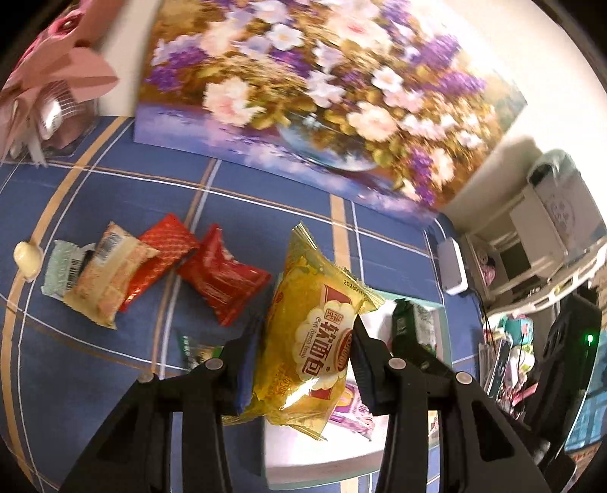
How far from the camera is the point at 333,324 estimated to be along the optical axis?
0.096 m

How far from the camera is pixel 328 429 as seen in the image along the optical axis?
210 millimetres

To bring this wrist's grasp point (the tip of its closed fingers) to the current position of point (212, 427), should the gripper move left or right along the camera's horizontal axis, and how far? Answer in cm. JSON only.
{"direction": "left", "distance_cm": 2.4}

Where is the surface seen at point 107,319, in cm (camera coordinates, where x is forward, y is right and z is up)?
(14.6, -17.2, -5.2)

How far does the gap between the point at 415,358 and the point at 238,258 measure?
0.694 ft

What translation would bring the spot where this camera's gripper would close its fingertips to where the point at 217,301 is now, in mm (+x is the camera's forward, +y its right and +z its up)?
(73, -78, -3)

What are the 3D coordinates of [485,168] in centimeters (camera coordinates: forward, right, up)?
(41.6, 46.0, 23.1)

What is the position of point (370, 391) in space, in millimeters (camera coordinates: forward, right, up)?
(68, 23, -45)

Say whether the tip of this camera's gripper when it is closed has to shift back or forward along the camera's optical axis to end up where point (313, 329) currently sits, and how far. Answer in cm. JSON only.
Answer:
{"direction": "back", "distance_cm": 3.7}

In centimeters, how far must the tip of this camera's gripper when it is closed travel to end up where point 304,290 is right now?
3.6

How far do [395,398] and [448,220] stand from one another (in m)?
0.667

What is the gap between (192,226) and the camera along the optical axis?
0.258 m

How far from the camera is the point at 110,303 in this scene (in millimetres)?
149

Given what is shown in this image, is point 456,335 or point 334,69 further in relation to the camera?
point 456,335

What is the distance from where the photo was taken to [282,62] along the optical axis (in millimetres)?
216

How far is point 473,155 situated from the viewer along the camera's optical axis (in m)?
0.313

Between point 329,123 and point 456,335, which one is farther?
point 456,335

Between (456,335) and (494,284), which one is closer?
(456,335)

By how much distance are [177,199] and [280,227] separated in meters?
0.145

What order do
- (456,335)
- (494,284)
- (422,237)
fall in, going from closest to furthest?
(456,335), (422,237), (494,284)

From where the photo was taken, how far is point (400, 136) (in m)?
0.302

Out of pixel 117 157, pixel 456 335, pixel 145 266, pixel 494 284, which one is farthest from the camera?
pixel 494 284

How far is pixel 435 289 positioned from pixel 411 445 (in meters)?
0.427

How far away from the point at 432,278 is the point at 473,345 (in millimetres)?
195

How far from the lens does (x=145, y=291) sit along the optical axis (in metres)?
0.203

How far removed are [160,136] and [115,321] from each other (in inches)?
10.82

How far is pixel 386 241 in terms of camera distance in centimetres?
39.5
